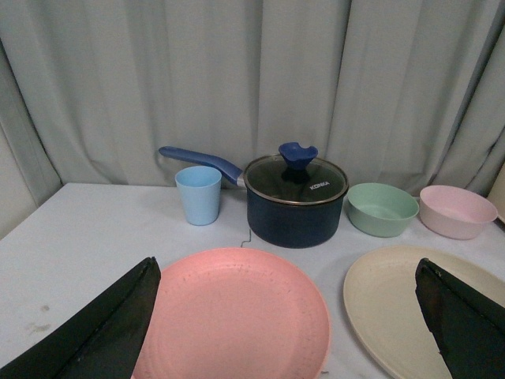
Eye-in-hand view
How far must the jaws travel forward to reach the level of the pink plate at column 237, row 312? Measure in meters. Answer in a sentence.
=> The remaining forward travel before the fingers are even with the pink plate at column 237, row 312 is 0.190 meters.
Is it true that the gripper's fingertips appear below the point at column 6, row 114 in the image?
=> Yes.
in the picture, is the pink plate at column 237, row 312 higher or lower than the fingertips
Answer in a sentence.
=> The pink plate at column 237, row 312 is lower in the picture.
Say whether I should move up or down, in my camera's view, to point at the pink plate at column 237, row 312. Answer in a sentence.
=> For the fingers to point right at the pink plate at column 237, row 312, the wrist-cam view says move down.
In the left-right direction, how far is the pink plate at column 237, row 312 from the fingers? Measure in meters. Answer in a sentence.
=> In the left-right direction, the pink plate at column 237, row 312 is displaced from the claw by 0.027 meters to the left.
